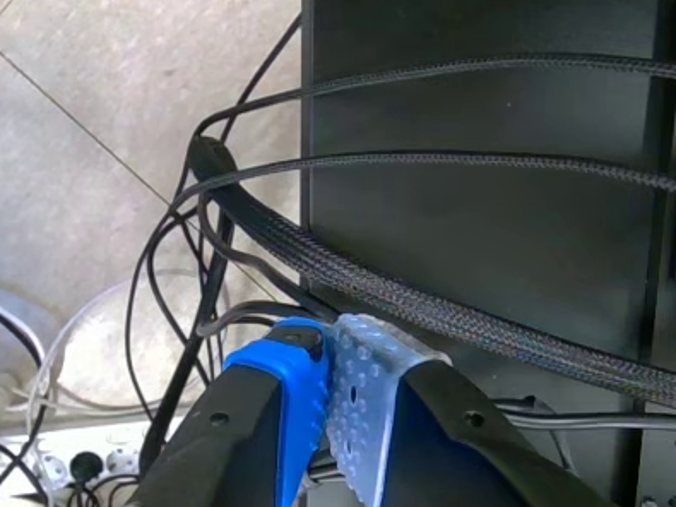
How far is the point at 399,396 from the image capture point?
9.7cm

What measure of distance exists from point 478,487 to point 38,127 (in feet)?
2.504

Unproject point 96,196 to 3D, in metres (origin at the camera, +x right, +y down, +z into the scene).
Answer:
(-0.274, -0.065, 0.752)

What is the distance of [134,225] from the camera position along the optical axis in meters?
0.762

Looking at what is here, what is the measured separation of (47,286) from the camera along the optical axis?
752 millimetres

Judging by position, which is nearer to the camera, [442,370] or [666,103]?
[442,370]

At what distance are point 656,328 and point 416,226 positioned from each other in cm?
12.2

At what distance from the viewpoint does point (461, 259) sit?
1.006ft

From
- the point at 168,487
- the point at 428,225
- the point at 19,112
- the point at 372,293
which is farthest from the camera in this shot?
the point at 19,112

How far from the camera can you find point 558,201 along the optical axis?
1.022ft

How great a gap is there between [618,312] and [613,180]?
61 millimetres

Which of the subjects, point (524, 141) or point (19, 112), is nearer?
point (524, 141)

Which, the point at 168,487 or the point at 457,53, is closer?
the point at 168,487

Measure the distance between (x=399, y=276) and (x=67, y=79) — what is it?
579 mm

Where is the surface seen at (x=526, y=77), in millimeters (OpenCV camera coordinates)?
(79, -74, 303)

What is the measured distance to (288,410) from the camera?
0.101m

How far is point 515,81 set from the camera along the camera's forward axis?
0.992 feet

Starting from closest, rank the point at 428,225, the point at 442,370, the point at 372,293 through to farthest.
1. the point at 442,370
2. the point at 372,293
3. the point at 428,225

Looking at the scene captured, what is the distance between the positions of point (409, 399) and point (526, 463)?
22mm

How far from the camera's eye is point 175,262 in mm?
749

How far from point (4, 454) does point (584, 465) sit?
0.646m

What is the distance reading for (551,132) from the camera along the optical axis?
308 millimetres

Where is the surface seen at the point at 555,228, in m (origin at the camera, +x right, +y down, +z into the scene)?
(0.096, -0.010, 0.313)
